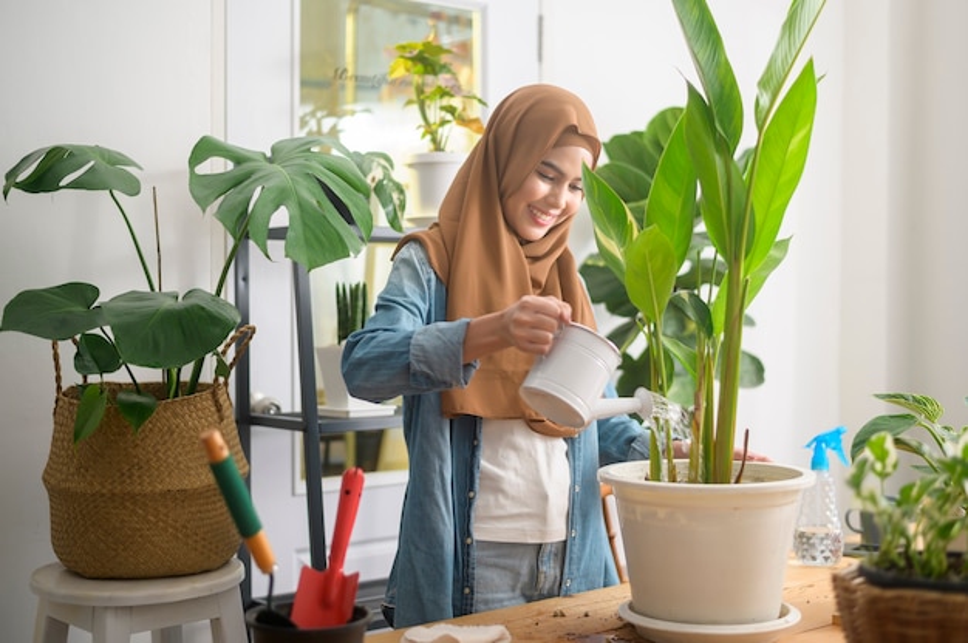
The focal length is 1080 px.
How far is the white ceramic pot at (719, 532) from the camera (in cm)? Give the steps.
Edge pixels: (598, 477), (814, 478)
Physical span ≈ 22.7 cm
Span in the image = √((814 − 598)² + (478 − 477)²) = 216 px
Depth = focal length × physical span / span in the image = 1080 × 22.7 / 216 = 113.5 cm
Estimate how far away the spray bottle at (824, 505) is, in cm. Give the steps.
Edge pixels: (827, 430), (818, 566)
Physical span ≈ 21.9 cm
Span in the image = √((827 − 818)² + (566 − 430)²) = 136 px
Depth = focal length × physical span / span in the image = 1080 × 21.9 / 136 = 173.9 cm
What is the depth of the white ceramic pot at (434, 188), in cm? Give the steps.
Edge pixels: (432, 151), (432, 218)
Physical span ≈ 16.5 cm
Span in the image = 218 − 151 = 67 px
Depth = focal length × physical span / span in the image = 1080 × 16.5 / 67 = 266.0 cm
